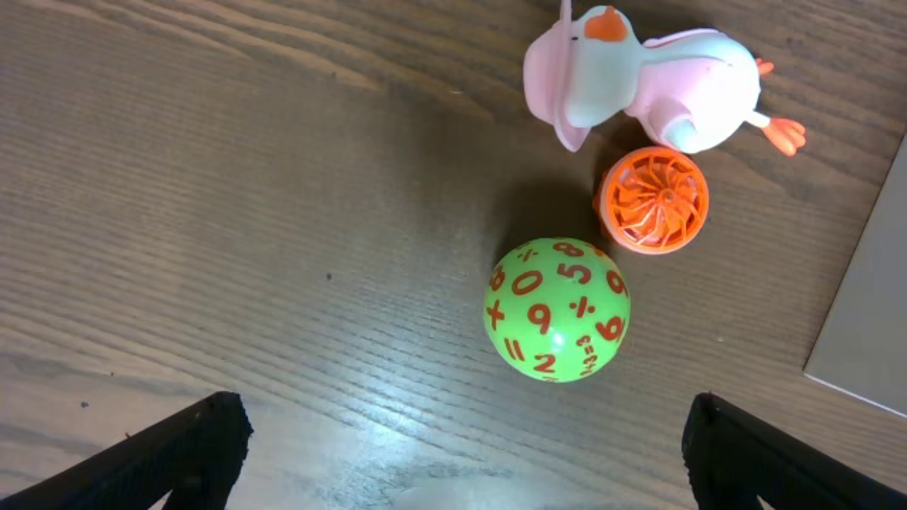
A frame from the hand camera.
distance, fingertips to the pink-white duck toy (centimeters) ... 18
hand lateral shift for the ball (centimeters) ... right: 4
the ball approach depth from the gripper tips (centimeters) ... 9
